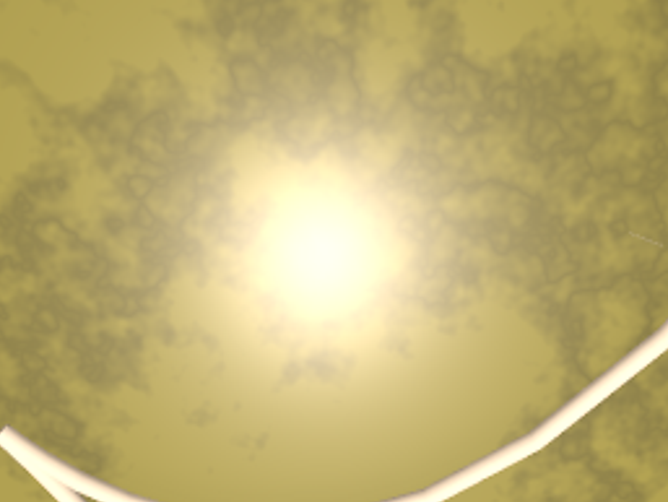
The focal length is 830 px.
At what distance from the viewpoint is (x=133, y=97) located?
22.6 centimetres

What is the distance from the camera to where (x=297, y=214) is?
237 mm

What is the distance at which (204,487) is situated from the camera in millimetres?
259

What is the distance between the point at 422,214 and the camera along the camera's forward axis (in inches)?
9.41

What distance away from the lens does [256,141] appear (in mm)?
231

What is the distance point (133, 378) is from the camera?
24.8cm
